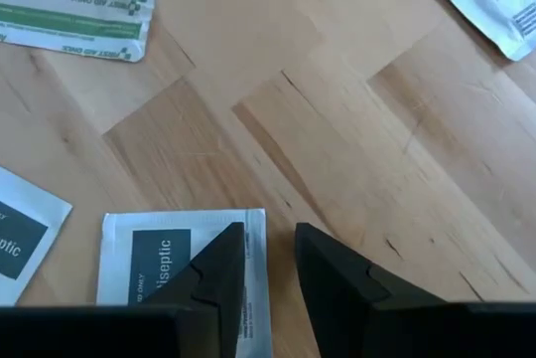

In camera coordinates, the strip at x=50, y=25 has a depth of 0.118 metres.
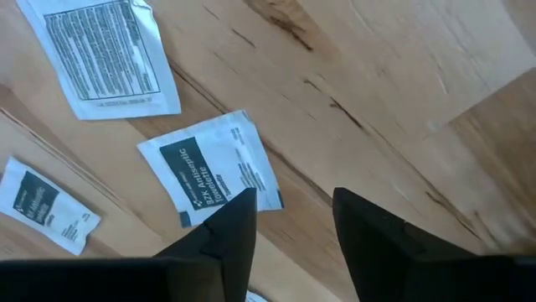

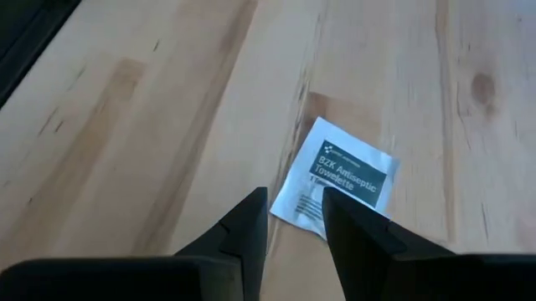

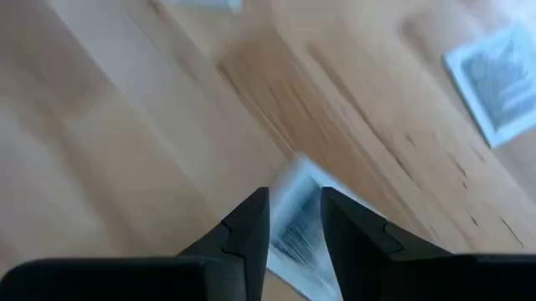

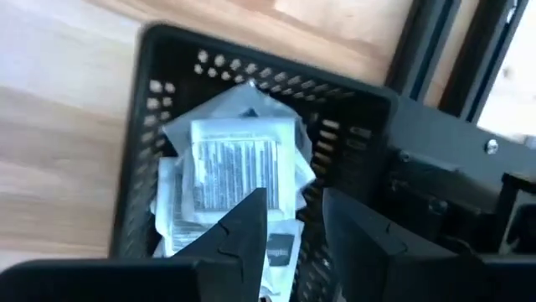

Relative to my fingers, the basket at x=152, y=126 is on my left.
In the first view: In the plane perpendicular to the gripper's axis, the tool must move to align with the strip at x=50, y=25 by 0.081 metres left and 0.068 metres up.
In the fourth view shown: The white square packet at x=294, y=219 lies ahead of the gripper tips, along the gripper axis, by 0.009 metres.
